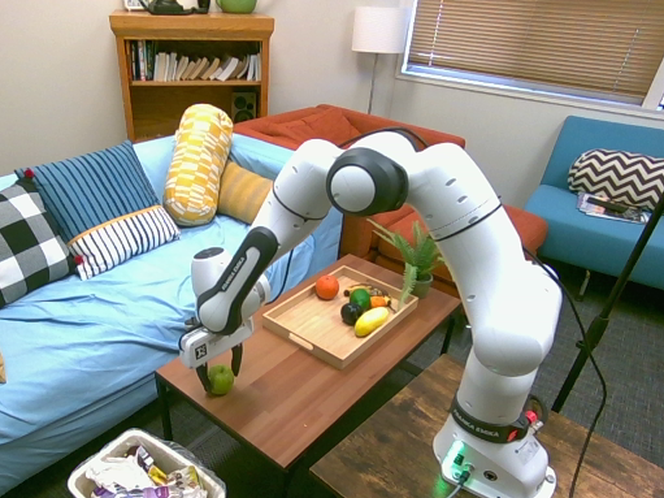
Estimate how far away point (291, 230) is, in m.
0.91
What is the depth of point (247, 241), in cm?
92.9
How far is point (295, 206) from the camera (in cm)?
88.9
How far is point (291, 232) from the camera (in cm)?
91.6
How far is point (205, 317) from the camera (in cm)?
101.7
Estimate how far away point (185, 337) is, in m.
1.14
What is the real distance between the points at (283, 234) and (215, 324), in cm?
22.8
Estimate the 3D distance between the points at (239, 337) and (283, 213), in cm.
41.9
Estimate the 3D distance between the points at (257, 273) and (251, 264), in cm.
2.0
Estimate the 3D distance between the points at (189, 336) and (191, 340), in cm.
1.2
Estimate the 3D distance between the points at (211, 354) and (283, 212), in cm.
42.5
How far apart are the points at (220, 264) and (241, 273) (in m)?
0.14
